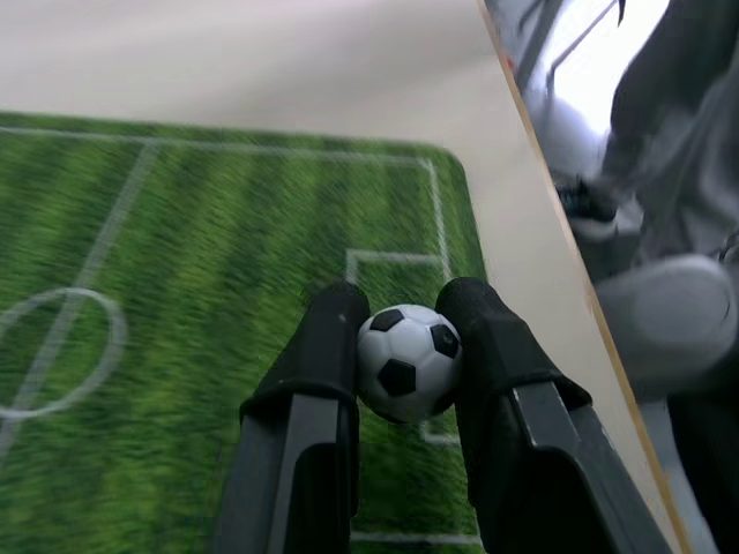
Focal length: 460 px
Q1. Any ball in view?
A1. Yes.

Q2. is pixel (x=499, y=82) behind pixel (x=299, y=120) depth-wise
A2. Yes.

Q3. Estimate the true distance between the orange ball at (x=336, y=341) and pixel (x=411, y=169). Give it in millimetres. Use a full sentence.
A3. I can't tell, because I don't see any orange ball.

